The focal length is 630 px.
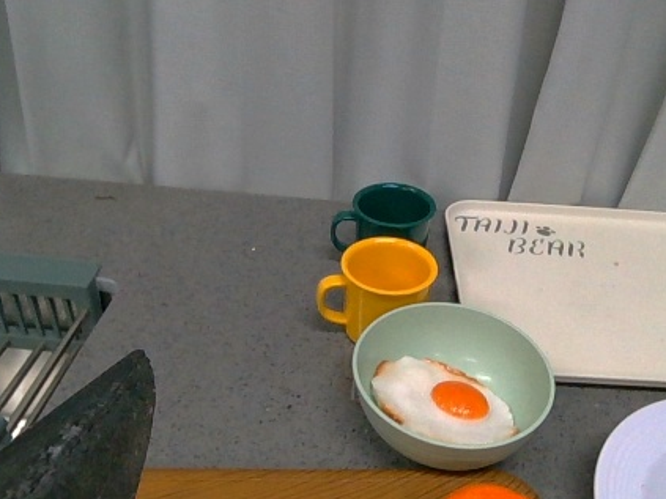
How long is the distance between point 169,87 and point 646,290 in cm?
52.9

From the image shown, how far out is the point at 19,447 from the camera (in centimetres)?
7.5

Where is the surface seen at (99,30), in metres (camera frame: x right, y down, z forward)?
(-0.240, -0.226, 0.656)

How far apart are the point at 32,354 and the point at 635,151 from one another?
25.51 inches

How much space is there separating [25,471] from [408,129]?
2.083ft

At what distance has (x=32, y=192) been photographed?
2.414 ft

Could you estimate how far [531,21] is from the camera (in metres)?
0.605

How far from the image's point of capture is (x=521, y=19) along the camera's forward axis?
1.942 feet

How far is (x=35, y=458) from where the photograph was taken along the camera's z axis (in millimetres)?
73

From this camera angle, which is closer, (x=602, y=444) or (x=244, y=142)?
(x=602, y=444)

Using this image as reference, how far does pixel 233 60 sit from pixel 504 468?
46.8cm

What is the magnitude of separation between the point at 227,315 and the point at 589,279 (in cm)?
34.9

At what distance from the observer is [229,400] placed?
0.464 m

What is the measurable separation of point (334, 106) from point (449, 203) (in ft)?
0.556

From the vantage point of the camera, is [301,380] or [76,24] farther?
[76,24]

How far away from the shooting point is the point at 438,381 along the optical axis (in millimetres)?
450

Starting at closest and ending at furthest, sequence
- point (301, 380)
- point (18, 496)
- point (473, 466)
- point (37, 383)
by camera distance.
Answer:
1. point (18, 496)
2. point (473, 466)
3. point (301, 380)
4. point (37, 383)

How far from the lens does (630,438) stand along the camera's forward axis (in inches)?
16.03

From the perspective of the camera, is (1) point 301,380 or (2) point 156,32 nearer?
(1) point 301,380

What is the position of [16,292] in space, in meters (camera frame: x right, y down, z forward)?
(-0.295, 0.040, 0.592)

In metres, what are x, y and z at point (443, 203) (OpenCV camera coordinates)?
(0.125, -0.052, 0.712)

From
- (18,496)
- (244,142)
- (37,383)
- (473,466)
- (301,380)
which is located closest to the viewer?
(18,496)

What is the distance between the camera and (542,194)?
2.270 ft
